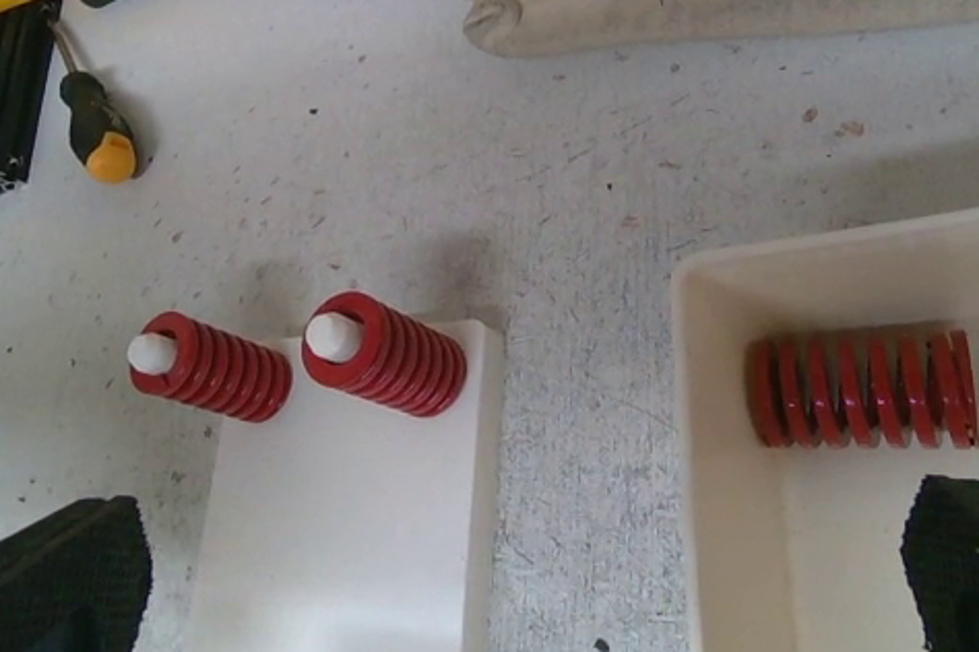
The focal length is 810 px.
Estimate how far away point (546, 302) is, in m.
0.29
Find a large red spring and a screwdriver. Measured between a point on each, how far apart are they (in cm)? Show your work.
Large red spring: pixel (835, 390), depth ~ 20.6 cm
Screwdriver: pixel (102, 141), depth ~ 41.5 cm
Difference across the image ~ 30.9 cm
Depth difference = 41.5 - 20.6 = 20.9 cm
Total distance = sqrt(difference across the image**2 + depth difference**2) = sqrt(30.9**2 + 20.9**2) = 37.3 cm
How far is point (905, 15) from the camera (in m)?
0.25
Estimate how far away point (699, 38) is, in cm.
28.0
